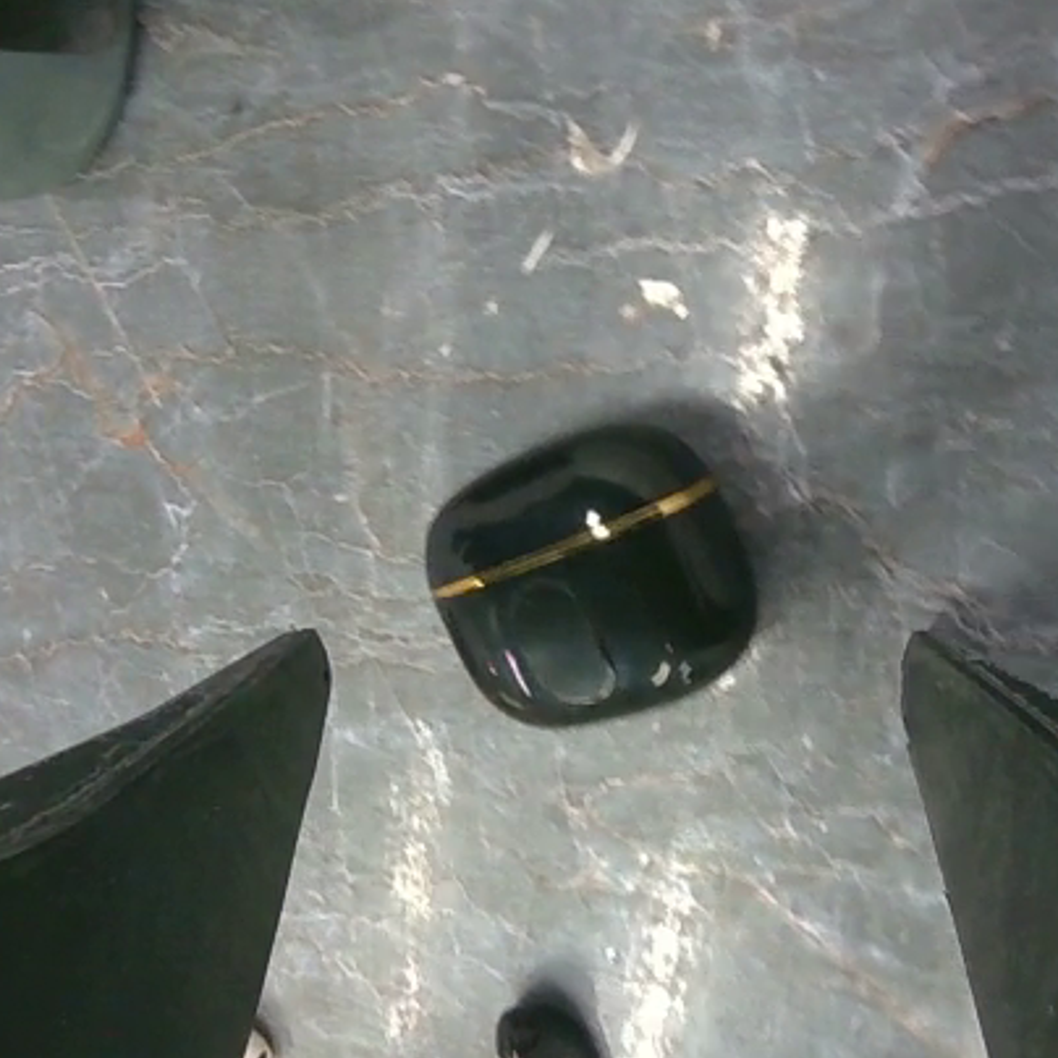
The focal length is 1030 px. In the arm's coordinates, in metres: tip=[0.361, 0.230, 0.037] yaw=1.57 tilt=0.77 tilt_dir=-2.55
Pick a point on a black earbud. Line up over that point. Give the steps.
Black earbud: at (540, 1035)
Where the gripper would land: (619, 654)
Error right in the picture: about -0.030 m
Error up in the picture: about -0.095 m
Picture right, in the arm's axes = (cos(yaw), sin(yaw)) = (cos(1.57), sin(1.57)) = (0.001, 1.000)
Picture up, in the arm's axes = (-sin(yaw), cos(yaw)) = (-1.000, 0.001)
Move = error right * picture right + error up * picture up = -0.030 * (0.001, 1.000) + (-0.095) * (-1.000, 0.001) = (0.095, -0.030) m
Target = tip + move = (0.361, 0.230) + (0.095, -0.030) = (0.456, 0.200) m
Length of the move = sqrt(0.095^2 + (-0.030)^2) = 0.100 m
Lined up before moving (within 0.02 m)? 0.100 >= 0.02, so no
